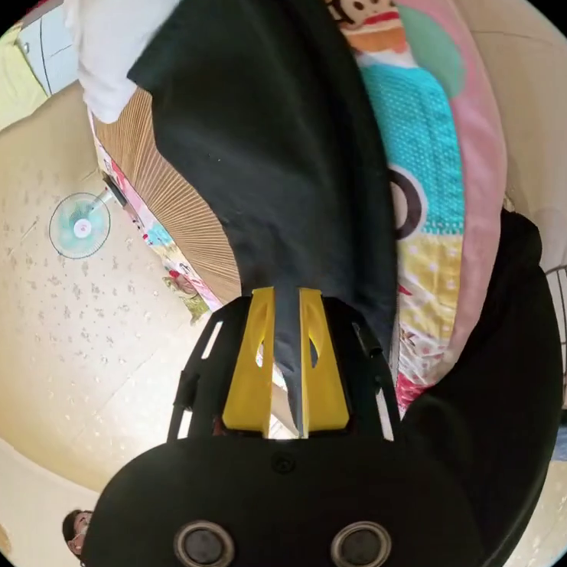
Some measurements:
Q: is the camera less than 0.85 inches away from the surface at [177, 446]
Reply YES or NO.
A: NO.
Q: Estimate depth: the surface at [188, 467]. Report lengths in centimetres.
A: 3.8 centimetres.
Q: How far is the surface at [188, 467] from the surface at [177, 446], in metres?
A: 0.007 metres.
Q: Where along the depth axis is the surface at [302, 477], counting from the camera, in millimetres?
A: 37 millimetres.
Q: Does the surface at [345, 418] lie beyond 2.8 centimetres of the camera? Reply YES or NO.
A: YES.
